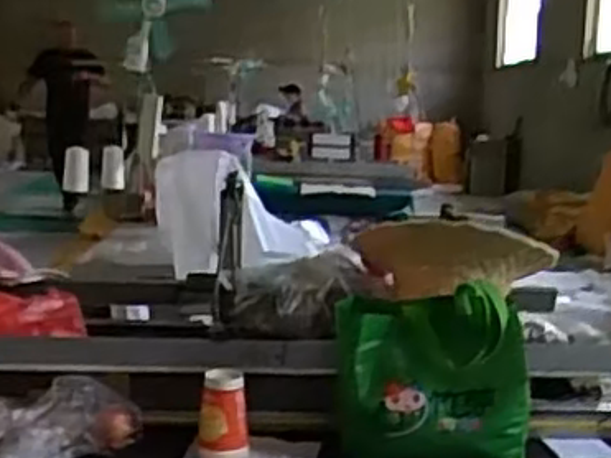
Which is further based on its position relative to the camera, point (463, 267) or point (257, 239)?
point (257, 239)

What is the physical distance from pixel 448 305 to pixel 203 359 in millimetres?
363

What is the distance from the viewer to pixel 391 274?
1572 millimetres

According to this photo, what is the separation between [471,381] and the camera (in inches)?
52.71

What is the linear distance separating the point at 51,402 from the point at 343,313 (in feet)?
1.314

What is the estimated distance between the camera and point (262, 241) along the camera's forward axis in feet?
8.537

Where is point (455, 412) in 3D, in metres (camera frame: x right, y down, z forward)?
(0.200, 0.245, 1.344)

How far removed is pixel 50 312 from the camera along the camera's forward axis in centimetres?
159.4

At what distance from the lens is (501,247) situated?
147.6cm

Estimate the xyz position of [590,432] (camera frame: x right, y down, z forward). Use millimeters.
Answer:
(419, 299, 1473)

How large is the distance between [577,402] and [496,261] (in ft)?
1.108

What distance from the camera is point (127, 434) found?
4.540 feet

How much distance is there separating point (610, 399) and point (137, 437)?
86.6 centimetres

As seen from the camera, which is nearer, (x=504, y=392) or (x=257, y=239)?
(x=504, y=392)

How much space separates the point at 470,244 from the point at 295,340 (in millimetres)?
285

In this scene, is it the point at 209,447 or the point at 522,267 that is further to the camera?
the point at 522,267

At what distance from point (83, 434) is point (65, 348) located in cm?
18.7

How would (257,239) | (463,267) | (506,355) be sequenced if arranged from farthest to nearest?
(257,239)
(463,267)
(506,355)

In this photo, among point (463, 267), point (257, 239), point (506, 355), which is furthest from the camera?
point (257, 239)

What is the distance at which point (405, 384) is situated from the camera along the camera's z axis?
1.341 meters

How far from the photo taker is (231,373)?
136.4 centimetres

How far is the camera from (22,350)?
1485mm

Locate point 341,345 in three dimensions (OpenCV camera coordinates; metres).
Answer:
(0.048, 0.155, 1.353)
